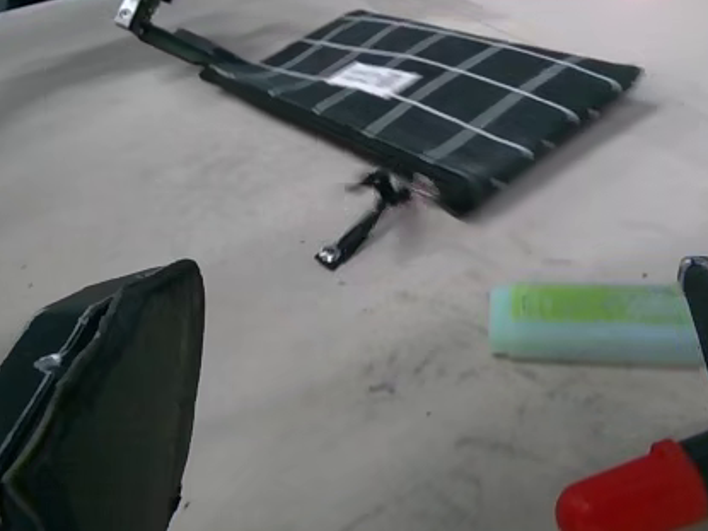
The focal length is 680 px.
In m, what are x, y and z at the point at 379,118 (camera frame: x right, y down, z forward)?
(0.013, -0.071, 0.322)

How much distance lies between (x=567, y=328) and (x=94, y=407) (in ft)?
0.55

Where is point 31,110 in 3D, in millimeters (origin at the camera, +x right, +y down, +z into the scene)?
(-202, -97, 417)

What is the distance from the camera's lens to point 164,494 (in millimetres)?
83

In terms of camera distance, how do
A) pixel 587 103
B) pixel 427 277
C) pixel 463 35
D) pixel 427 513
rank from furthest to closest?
pixel 463 35
pixel 587 103
pixel 427 277
pixel 427 513

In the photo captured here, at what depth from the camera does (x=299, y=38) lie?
45.6 centimetres

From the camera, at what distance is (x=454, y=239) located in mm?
264

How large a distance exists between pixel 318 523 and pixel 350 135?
18.8cm

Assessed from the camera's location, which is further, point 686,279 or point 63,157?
point 63,157

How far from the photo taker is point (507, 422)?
196 mm

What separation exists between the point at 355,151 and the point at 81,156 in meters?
0.15

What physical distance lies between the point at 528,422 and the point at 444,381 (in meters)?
0.03

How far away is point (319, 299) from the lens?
247 mm

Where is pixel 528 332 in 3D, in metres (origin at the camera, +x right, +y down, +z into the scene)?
(0.054, 0.021, 0.211)

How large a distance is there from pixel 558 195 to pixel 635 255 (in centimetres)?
4.5

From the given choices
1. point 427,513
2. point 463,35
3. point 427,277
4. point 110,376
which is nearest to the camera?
point 110,376

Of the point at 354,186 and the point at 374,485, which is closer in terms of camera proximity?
the point at 374,485

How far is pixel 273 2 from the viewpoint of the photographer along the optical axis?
52.7 centimetres

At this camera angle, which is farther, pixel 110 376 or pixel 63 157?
pixel 63 157

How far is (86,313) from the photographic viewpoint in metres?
0.07

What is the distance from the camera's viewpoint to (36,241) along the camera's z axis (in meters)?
0.30

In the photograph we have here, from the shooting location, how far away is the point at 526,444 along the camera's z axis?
0.19 m

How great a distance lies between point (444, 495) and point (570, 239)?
11.7 centimetres
